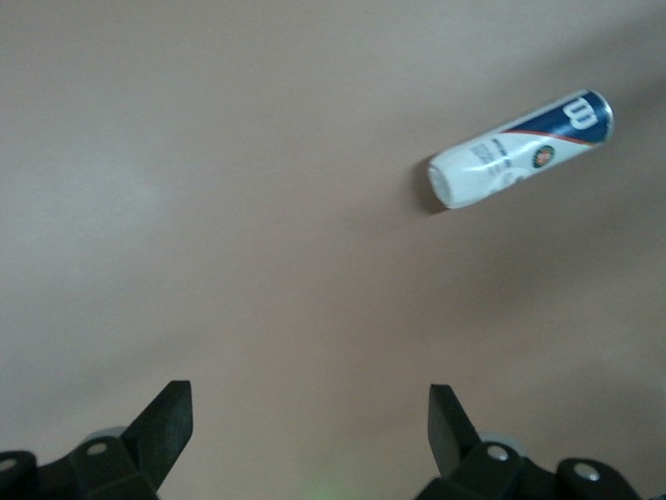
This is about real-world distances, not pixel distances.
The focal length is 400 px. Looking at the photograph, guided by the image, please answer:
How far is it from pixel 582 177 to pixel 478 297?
225 mm

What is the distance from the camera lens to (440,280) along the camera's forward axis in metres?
0.581

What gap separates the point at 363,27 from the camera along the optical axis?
1.588ft

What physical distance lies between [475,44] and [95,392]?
0.685 m

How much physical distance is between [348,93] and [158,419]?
0.459m

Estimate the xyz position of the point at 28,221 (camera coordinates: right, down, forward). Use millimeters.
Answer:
(-375, -40, 488)

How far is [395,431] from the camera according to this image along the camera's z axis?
0.634 m

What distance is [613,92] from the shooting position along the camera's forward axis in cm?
54.7

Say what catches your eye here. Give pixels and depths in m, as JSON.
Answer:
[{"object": "can", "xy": [519, 151], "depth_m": 0.474}]

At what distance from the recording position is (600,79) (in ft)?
1.772

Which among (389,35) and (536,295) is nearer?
(389,35)

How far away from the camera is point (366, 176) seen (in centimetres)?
53.0

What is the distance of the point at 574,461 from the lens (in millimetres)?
101

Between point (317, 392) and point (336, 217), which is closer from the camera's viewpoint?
point (336, 217)

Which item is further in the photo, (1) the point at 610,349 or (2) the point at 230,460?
(1) the point at 610,349

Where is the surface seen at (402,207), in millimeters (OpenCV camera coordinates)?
(89, -63, 547)

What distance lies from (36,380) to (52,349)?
5.2cm

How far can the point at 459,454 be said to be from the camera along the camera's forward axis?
0.115m
